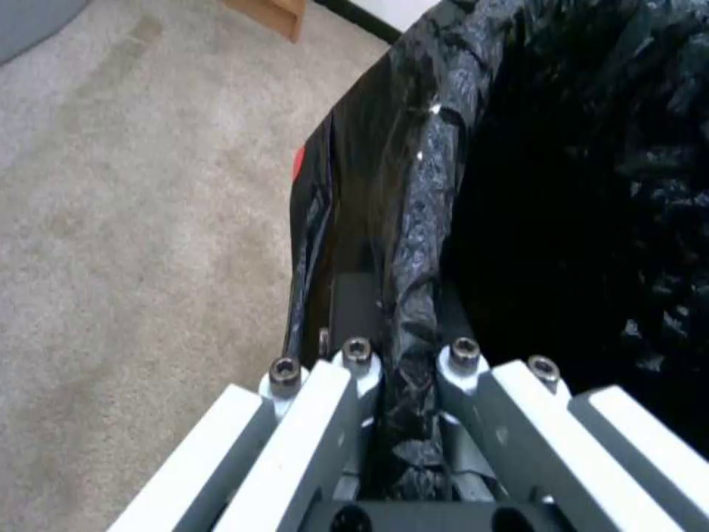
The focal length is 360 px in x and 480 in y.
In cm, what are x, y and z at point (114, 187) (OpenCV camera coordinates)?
(-34.2, -8.2, 50.3)

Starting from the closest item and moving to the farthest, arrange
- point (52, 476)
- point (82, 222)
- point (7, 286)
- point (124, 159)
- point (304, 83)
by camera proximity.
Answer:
point (52, 476) < point (7, 286) < point (82, 222) < point (124, 159) < point (304, 83)

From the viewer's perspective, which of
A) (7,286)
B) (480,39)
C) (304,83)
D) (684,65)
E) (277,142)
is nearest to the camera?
(480,39)

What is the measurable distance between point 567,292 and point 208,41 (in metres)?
0.845

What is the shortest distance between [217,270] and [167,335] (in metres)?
0.102

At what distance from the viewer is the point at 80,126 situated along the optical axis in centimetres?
53.2

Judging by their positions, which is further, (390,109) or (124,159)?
(124,159)

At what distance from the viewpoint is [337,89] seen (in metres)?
0.946

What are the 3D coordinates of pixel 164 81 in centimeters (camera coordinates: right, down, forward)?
(-36.0, -25.6, 66.7)

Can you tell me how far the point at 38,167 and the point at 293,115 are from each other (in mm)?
454

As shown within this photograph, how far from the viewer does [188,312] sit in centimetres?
45.1

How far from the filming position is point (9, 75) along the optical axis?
20.66 inches

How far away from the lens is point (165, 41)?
736mm

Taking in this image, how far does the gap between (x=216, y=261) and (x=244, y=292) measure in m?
0.054

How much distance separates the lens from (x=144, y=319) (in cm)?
42.4

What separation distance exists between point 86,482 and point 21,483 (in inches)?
1.80

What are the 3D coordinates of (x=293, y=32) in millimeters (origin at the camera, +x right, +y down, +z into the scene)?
(-172, -471, 974)

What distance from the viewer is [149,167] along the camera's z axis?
547 millimetres

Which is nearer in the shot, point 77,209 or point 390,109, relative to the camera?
point 390,109

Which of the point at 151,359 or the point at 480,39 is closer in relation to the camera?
the point at 480,39

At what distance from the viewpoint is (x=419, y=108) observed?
0.362 ft

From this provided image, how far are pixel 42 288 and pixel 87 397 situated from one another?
11.7 centimetres

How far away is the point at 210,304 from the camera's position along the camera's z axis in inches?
18.53
